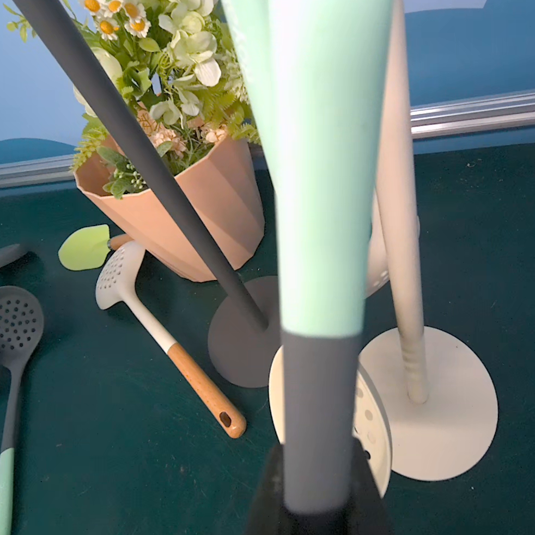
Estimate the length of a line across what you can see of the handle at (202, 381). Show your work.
True size ≈ 12.5 cm
Opposite edges: (174, 344), (242, 434)
Size in pixels = √((242 − 174)² + (434 − 344)²) = 113 px
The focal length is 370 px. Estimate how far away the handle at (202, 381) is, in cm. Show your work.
Depth = focal length × true size / size in pixels = 370 × 12.5 / 113 = 40.9 cm
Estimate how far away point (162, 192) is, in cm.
27.5
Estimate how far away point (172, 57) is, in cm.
32.3
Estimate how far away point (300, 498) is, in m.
0.067
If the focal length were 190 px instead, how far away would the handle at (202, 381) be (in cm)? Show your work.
Depth = focal length × true size / size in pixels = 190 × 12.5 / 113 = 21.0 cm
